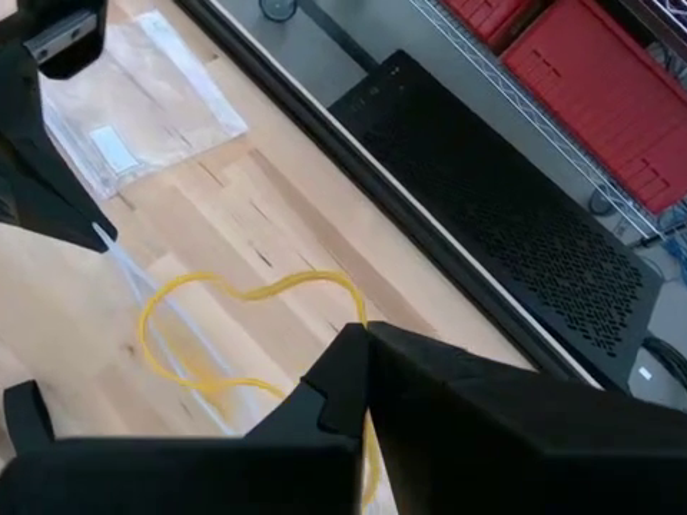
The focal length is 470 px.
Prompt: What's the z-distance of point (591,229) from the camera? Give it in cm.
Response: About 78.6 centimetres

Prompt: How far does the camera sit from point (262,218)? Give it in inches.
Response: About 16.4 inches

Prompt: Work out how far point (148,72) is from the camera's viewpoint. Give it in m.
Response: About 0.433 metres

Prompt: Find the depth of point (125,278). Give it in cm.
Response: About 35.6 centimetres

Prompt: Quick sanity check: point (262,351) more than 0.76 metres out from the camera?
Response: No

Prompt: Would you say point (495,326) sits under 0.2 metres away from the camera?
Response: No

